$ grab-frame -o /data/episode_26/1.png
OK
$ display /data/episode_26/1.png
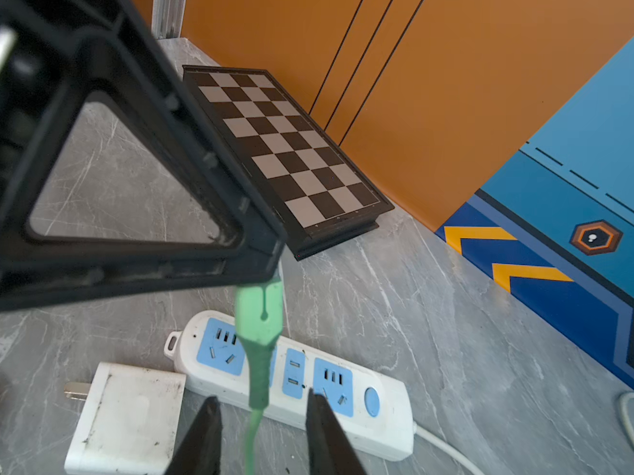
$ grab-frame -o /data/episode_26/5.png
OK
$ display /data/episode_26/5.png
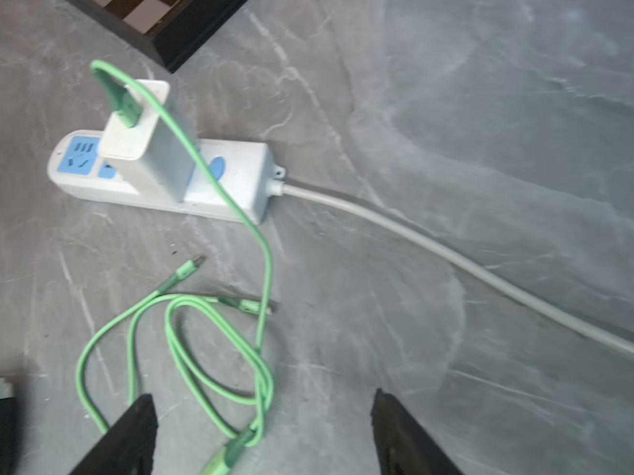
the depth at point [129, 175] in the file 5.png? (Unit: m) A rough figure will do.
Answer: 0.18 m.
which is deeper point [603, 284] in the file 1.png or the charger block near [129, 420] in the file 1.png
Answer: Point [603, 284] in the file 1.png.
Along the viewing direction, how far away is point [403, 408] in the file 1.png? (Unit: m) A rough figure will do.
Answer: 0.27 m.
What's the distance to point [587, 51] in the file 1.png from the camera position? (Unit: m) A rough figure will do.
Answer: 0.39 m.
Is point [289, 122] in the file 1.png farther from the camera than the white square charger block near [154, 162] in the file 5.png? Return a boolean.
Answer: True
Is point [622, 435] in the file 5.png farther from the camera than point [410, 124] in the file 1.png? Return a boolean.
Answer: False
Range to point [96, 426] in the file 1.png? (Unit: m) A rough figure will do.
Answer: 0.17 m.
